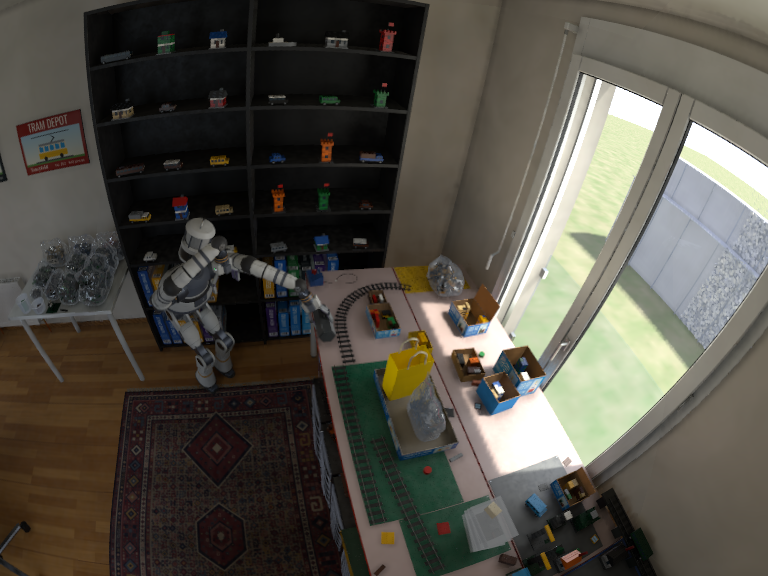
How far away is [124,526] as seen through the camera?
1.412 meters

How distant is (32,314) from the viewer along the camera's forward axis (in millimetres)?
1533

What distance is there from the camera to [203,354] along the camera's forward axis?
198.1 cm

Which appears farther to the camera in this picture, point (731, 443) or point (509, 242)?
point (509, 242)

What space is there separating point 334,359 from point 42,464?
2195mm

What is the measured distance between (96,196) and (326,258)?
164.8cm

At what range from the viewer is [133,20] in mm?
1267

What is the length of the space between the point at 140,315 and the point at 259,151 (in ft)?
5.697

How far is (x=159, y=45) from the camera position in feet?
4.008

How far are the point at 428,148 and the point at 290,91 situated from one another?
38.46 inches

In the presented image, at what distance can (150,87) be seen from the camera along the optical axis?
1.554m

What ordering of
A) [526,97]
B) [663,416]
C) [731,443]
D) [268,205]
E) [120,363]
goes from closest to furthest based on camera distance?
[731,443] < [663,416] < [526,97] < [268,205] < [120,363]

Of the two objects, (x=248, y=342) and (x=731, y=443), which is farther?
(x=248, y=342)

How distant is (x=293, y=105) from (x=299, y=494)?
6.833 feet

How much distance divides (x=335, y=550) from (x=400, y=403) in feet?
3.107

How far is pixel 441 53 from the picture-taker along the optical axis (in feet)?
6.242

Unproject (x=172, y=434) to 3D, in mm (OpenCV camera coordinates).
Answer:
(-1342, 930, 1946)

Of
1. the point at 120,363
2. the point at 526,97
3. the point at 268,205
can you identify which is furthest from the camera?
the point at 120,363

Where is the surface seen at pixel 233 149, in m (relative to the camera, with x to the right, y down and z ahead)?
(-0.879, -0.809, 1.927)

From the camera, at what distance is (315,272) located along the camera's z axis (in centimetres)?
215.7

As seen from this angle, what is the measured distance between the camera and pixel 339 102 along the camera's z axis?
1755mm

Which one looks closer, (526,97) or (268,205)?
(526,97)

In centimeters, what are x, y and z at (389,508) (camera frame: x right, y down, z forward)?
(2.1, 82.8, 121.5)
